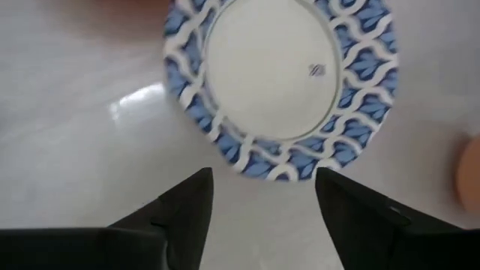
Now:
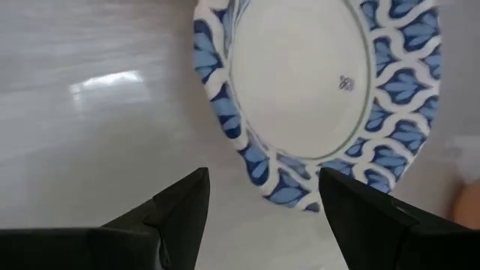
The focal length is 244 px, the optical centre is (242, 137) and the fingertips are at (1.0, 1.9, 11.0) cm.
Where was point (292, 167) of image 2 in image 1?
[267, 148]
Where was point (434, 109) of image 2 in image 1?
[395, 80]
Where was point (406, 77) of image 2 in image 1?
[367, 55]
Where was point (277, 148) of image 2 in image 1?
[256, 135]
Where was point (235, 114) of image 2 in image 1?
[206, 115]
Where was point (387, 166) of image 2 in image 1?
[353, 136]
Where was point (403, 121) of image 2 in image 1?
[368, 94]
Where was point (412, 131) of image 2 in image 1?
[377, 102]
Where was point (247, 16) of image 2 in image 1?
[216, 35]
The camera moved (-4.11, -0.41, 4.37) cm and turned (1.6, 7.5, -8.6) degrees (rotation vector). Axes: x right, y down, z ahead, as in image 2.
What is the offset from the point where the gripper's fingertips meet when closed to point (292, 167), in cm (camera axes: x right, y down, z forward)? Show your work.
Match in image 1: (267, 148)
Lens distortion: small
Without the rotation = (267, 148) rotated by (-1.6, -7.5, 8.6) degrees = (233, 156)
Disparity in x = 233 - 292 = -59 px
Pixels from centre = 233 - 242 = -9 px
Depth = (focal length * move right - pixels from centre * move ahead) / disparity = (244 * (-4.11) - (-9) * 4.37) / (-59) = (-1002.84 - (-39.33)) / (-59) = -963.51 / (-59) = 16.3 cm
Right of the camera = (x - centre x) * depth / focal length = (292 - 242) * 16.3 / 244 = 3.3 cm
Down from the camera = (y - centre y) * depth / focal length = (167 - 137) * 16.3 / 244 = 2.0 cm
From the fingertips = (right, down, depth) - fingertips = (3.3, 2.0, 16.3) - (1.0, 1.9, 11.0) = (2.3, 0.1, 5.3) cm
Between the fingers? no
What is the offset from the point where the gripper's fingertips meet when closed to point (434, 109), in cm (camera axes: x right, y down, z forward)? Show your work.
Match in image 1: (395, 80)
Lens distortion: small
Without the rotation = (395, 80) rotated by (-1.6, -7.5, 8.6) degrees = (359, 110)
Disparity in x = 359 - 434 = -75 px
Pixels from centre = 359 - 242 = 117 px
Depth = (focal length * move right - pixels from centre * move ahead) / disparity = (244 * (-4.11) - 117 * 4.37) / (-75) = (-1002.84 - 511.29) / (-75) = -1514.13 / (-75) = 20.2 cm
Right of the camera: about 16.2 cm
Down from the camera: about -2.3 cm
From the fingertips = (right, down, depth) - fingertips = (16.2, -2.3, 20.2) - (1.0, 1.9, 11.0) = (15.2, -4.2, 9.2) cm
Between the fingers? no
